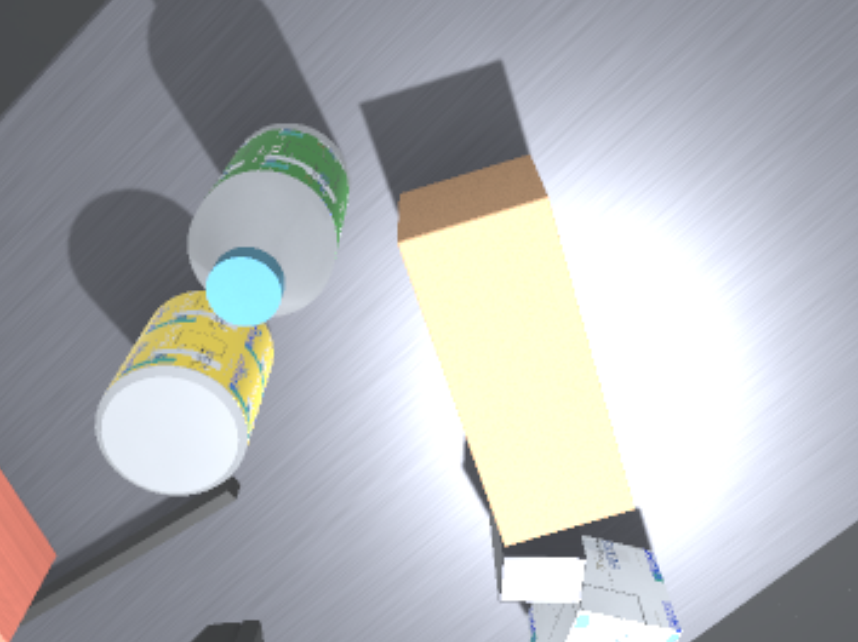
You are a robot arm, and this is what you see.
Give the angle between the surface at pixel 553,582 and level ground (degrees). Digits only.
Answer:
0
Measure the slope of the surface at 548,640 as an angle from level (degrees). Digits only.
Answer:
90
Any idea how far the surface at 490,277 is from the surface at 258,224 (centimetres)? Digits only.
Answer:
12.5
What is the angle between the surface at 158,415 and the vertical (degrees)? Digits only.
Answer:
90
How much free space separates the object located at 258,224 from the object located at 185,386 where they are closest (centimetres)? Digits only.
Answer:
4.4
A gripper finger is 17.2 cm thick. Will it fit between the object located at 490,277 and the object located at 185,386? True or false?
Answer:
false
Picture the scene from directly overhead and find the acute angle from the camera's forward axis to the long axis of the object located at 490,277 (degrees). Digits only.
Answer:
17
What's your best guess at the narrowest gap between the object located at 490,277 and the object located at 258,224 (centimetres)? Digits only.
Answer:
2.8
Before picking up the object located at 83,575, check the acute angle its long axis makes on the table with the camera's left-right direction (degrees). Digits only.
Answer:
33
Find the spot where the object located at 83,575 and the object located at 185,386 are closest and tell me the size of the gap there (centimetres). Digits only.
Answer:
5.3
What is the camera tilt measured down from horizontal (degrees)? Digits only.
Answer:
67
